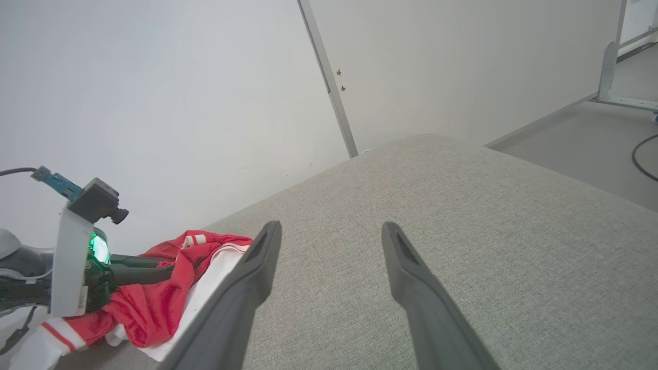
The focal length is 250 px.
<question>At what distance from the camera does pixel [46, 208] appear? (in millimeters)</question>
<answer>~503 millimeters</answer>
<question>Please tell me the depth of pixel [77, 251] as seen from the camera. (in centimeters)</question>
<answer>~22.2 centimeters</answer>
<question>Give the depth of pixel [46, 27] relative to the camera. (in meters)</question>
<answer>~0.395 meters</answer>
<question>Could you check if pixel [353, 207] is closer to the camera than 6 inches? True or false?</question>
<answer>false</answer>
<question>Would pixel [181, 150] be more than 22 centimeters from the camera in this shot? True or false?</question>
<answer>true</answer>
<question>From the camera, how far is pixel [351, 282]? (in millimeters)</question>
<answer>~233 millimeters</answer>
